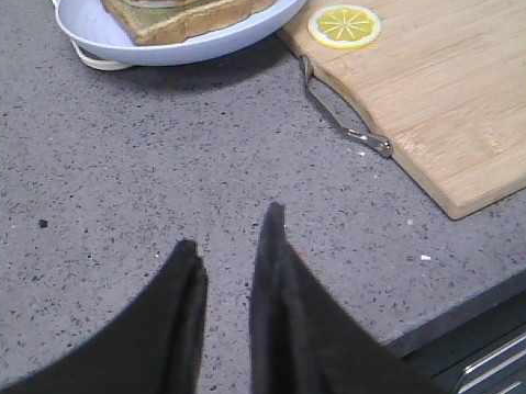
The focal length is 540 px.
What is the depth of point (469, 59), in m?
0.403
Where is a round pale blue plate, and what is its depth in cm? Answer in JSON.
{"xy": [81, 17], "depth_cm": 47.5}
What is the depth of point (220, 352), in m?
0.288
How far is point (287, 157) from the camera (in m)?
0.375
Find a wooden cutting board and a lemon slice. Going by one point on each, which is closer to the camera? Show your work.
Wooden cutting board: pixel (472, 79), depth: about 38.8 cm
Lemon slice: pixel (343, 26), depth: about 43.8 cm
Compare the depths: 38.8 < 43.8
Answer: wooden cutting board
